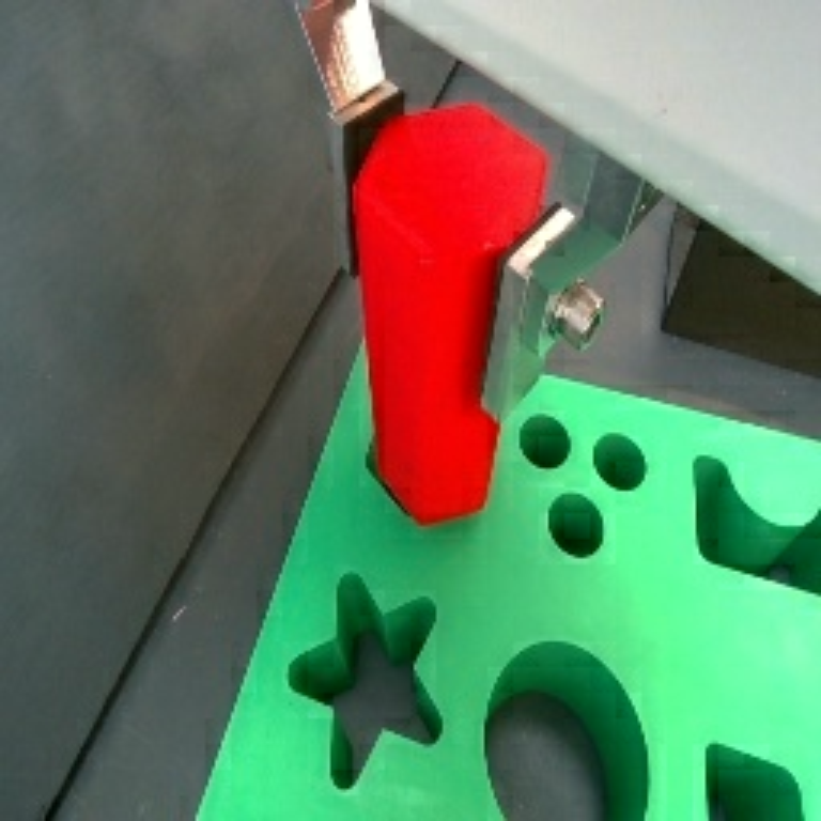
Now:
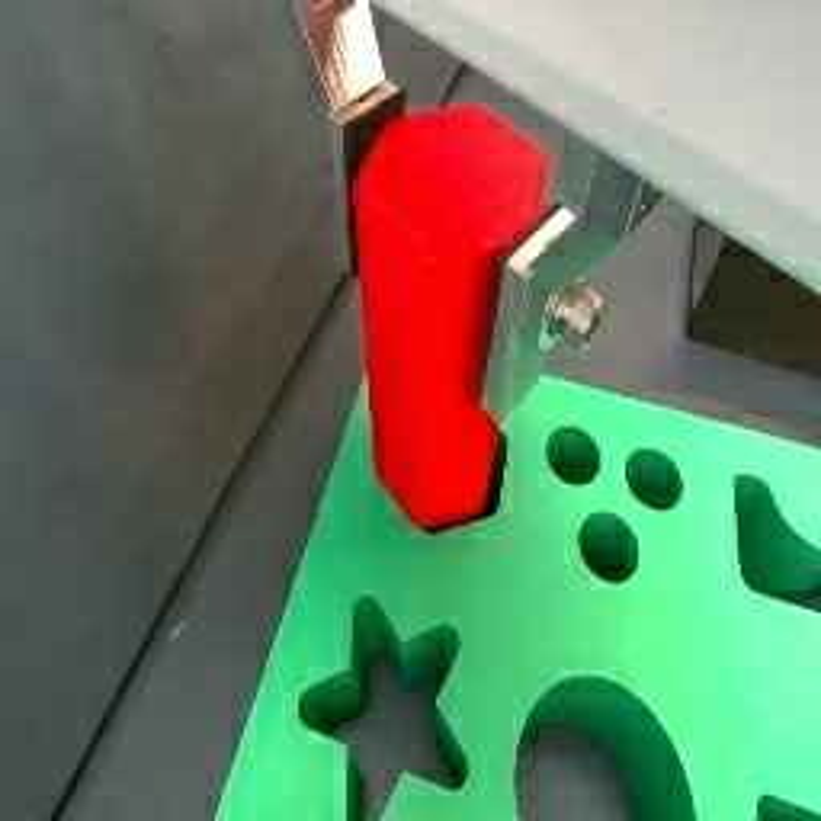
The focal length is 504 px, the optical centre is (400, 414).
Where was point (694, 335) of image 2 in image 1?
[667, 329]
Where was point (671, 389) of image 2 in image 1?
[646, 381]
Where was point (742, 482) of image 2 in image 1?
[702, 463]
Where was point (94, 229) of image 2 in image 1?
[98, 241]
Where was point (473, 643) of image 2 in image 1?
[448, 613]
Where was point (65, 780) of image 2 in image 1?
[76, 751]
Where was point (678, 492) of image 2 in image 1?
[642, 473]
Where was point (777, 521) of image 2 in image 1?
[733, 497]
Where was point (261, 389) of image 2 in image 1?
[256, 388]
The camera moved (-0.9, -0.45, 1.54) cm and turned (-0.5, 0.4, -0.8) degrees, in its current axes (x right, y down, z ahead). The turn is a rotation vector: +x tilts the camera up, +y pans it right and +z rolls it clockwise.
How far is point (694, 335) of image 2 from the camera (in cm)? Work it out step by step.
Same point in image 1: (667, 329)
Lens distortion: small, but non-square pixels can throw off triangulation
Depth ~ 29.6 cm
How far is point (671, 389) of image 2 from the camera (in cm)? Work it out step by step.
Same point in image 1: (646, 381)
Lens distortion: small
Corrected for the turn = (646, 381) rotated by (0.5, -0.4, 0.8) degrees = (642, 380)
Disparity in x = 642 - 671 = -29 px
Pixels from centre = 642 - 400 = 242 px
Depth = (focal length * move right - pixels from centre * move ahead) / disparity = (504 * (-0.9) - 242 * 1.54) / (-29) = (-453.6 - 372.68) / (-29) = -826.28 / (-29) = 28.5 cm
